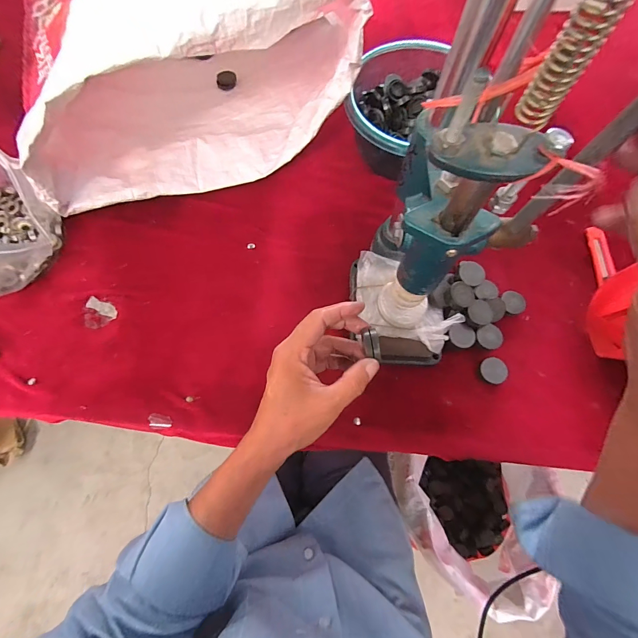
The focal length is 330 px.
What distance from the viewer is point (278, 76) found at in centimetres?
58.7

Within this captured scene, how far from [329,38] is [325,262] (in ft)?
1.44

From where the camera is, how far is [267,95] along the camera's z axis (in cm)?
57.6

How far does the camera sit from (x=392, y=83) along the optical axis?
1.676 ft

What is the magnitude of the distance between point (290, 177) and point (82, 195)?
292mm

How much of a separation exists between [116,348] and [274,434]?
274 millimetres

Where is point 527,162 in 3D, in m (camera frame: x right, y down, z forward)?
(0.117, -0.088, 0.186)

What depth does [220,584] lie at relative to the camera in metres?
0.29

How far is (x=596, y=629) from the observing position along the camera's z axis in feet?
0.78

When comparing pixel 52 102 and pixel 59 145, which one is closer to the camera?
pixel 52 102

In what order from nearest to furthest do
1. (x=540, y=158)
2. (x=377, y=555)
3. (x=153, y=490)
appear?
(x=540, y=158) < (x=377, y=555) < (x=153, y=490)

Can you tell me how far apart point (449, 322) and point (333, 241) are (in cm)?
19.6

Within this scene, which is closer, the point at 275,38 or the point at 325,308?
the point at 325,308

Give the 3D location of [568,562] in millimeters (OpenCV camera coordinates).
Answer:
(191, 185, 251)

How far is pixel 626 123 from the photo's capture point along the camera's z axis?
18.1 cm

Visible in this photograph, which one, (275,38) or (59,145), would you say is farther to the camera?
(59,145)

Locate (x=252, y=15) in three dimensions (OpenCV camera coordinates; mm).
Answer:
(-73, -332, 360)

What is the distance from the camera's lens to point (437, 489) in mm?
742

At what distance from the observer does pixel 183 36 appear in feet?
1.14

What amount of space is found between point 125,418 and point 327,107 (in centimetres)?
48.9

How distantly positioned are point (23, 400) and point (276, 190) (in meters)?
0.42

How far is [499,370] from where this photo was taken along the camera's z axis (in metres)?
0.41

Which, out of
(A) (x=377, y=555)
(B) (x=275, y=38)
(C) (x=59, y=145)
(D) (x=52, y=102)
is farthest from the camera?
(C) (x=59, y=145)
